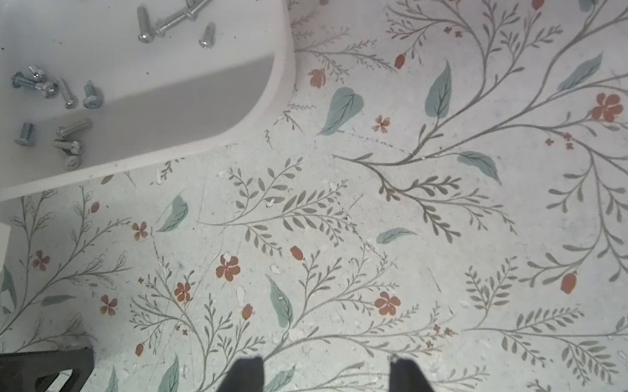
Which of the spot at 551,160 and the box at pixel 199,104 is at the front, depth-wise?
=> spot at 551,160
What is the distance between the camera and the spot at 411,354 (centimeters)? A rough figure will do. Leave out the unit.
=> 26
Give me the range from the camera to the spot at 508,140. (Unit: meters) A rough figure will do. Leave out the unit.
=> 0.23
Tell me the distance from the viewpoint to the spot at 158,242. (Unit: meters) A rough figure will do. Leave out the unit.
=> 0.29
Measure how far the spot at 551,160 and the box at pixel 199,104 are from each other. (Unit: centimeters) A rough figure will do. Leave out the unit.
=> 22
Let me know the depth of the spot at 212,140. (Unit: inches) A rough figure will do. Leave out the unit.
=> 8
